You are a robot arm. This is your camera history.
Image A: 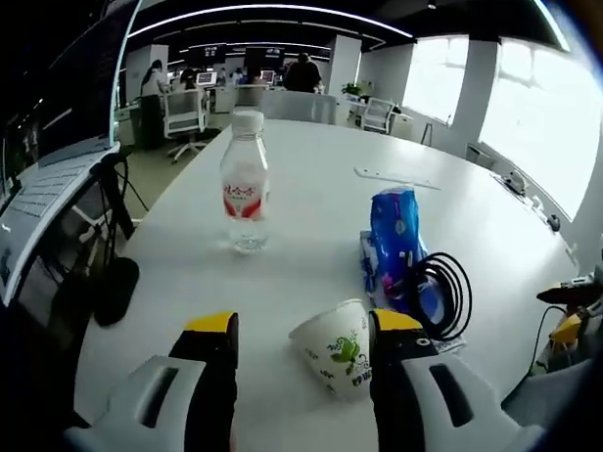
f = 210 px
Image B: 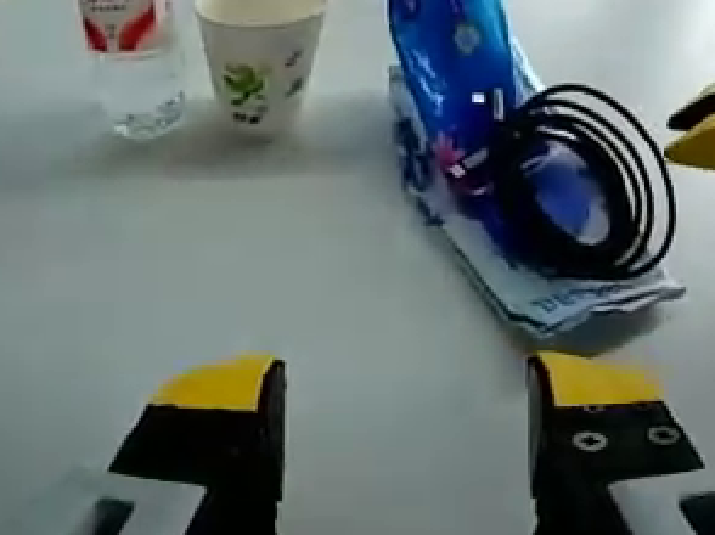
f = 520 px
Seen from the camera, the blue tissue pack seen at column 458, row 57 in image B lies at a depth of 0.26 m.
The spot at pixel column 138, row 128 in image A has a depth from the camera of 2.32 m.
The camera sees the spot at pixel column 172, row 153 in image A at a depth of 2.30 m.
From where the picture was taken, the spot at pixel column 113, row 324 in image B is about 0.22 m away.
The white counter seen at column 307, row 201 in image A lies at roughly 0.38 m from the camera.
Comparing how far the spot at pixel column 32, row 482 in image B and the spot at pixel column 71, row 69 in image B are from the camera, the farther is the spot at pixel column 71, row 69 in image B.
